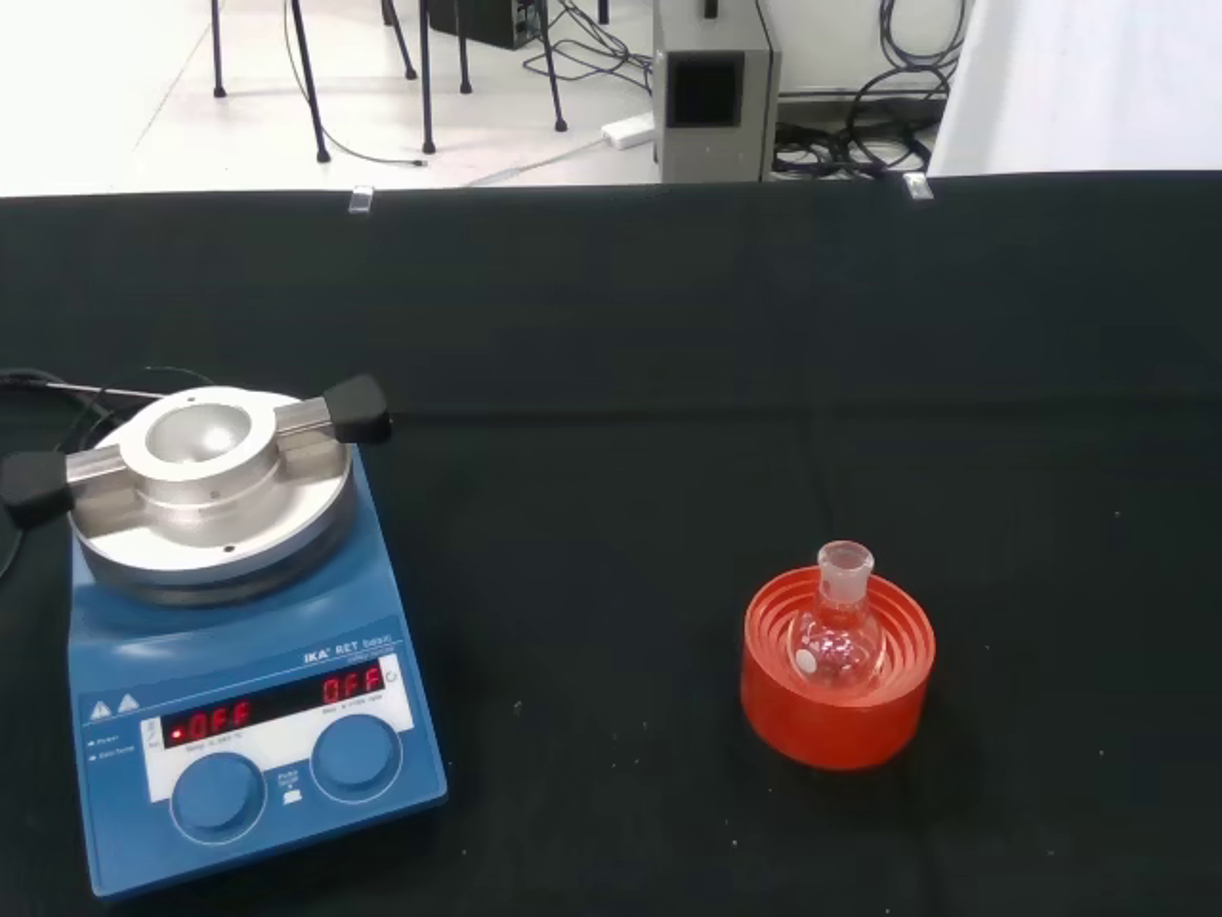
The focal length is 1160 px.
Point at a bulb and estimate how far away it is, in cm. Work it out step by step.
Pixel: (833, 635)
Edge pixels: (836, 543), (836, 690)
Apparent size = 690 − 543 = 147 px
True size ≈ 7.3 cm
Depth = focal length × true size ÷ apparent size = 1160 × 7.3 ÷ 147 = 57.6 cm
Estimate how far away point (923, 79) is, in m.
2.761
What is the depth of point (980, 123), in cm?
188.6
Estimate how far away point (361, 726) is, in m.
0.554
